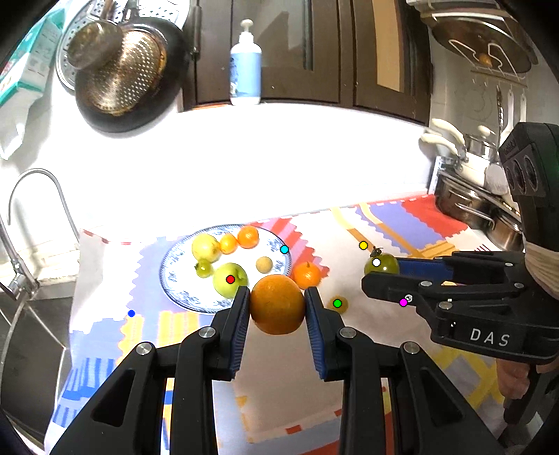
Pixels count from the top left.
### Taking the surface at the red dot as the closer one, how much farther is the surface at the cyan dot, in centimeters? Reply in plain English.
Approximately 10.0 centimetres.

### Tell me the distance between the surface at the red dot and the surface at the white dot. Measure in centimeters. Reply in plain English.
Best guess: 18.3 centimetres.

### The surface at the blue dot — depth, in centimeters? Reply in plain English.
The depth is 25.2 centimetres.

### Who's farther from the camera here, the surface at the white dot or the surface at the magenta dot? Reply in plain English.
I'd go with the surface at the white dot.

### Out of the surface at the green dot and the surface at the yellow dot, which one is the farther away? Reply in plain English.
The surface at the yellow dot is further away.

